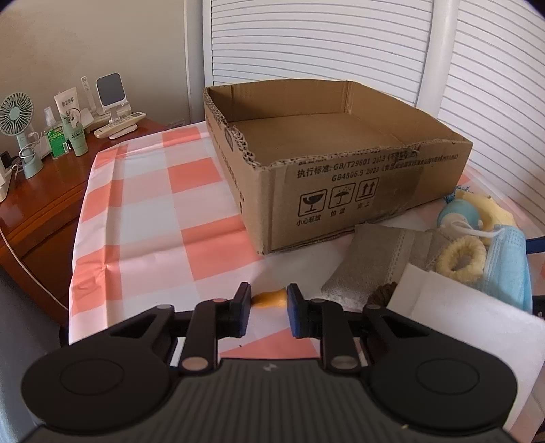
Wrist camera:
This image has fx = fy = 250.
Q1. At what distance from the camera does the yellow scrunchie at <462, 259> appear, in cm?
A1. 14.1 cm.

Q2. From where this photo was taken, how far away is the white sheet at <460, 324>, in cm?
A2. 9.8 cm.

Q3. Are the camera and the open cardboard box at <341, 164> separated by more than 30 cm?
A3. Nope.

